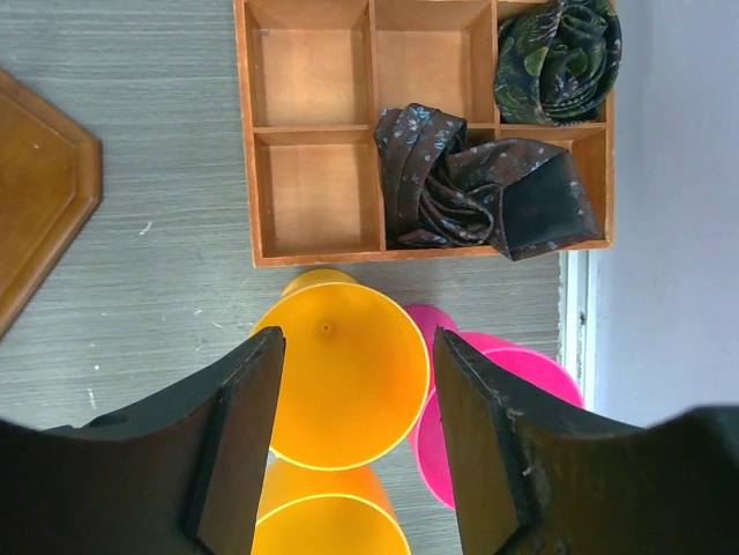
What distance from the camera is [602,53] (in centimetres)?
30.0

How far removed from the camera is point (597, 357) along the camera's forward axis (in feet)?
1.43

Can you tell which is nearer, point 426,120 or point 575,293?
point 426,120

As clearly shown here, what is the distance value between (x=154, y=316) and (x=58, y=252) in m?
0.08

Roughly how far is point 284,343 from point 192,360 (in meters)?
0.23

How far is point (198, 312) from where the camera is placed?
0.35m

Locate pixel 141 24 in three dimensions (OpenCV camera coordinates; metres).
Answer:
(-0.160, -0.185, 0.323)

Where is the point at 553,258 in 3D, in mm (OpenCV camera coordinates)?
(159, -20, 377)

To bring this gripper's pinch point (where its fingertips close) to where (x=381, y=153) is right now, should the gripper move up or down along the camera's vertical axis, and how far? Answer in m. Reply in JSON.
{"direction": "up", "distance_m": 0.101}

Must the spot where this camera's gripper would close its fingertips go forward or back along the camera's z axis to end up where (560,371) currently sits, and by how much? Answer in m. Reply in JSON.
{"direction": "forward", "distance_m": 0.060}

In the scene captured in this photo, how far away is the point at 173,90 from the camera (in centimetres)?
33.0

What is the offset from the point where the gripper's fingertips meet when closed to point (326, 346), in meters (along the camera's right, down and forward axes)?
(-0.022, 0.023, 0.146)

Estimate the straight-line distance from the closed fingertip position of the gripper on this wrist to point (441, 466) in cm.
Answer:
11.1

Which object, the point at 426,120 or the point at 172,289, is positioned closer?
the point at 426,120

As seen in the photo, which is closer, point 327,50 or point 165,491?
point 165,491

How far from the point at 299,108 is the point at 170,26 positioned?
10.9 centimetres

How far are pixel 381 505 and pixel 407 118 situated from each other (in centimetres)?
21.4

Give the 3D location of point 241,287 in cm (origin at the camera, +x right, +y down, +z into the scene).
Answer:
(-9.4, 0.4, 35.0)

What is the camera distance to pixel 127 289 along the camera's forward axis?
34.0 cm

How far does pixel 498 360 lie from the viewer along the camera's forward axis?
0.21 meters

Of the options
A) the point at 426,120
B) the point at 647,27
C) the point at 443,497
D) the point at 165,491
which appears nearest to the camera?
the point at 165,491

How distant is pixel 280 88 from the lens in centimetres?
33.5

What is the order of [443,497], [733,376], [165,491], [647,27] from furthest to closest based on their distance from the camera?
1. [647,27]
2. [733,376]
3. [443,497]
4. [165,491]

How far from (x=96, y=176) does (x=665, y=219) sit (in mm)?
425

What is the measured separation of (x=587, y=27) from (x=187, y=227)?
312 millimetres

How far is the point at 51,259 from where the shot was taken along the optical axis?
32.2 cm

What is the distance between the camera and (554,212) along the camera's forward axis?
0.28 metres
